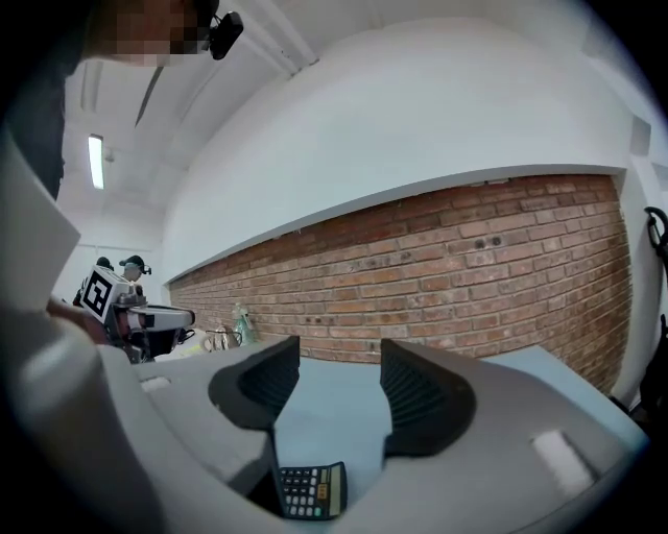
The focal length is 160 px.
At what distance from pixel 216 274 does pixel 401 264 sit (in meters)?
1.424

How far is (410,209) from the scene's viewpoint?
572 millimetres

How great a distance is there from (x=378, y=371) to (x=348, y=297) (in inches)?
12.87

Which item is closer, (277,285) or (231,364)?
(231,364)

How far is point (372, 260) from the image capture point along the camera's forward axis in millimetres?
631

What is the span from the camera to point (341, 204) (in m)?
0.559

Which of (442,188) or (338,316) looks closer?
(442,188)

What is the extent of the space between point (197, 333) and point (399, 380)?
193.8 centimetres

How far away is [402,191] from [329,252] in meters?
0.395

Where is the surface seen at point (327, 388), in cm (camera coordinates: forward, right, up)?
(48.9, -3.6, -46.3)

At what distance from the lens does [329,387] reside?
492 mm

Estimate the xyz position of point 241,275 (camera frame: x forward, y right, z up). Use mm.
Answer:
(1005, -663, -99)

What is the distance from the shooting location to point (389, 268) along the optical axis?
59.9cm

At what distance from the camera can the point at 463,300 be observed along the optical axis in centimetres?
47.4

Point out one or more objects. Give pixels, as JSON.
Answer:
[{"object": "calculator", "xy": [310, 490]}]

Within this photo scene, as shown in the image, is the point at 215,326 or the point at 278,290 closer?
the point at 278,290

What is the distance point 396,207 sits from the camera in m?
0.596

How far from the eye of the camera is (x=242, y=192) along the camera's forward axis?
82.9 centimetres
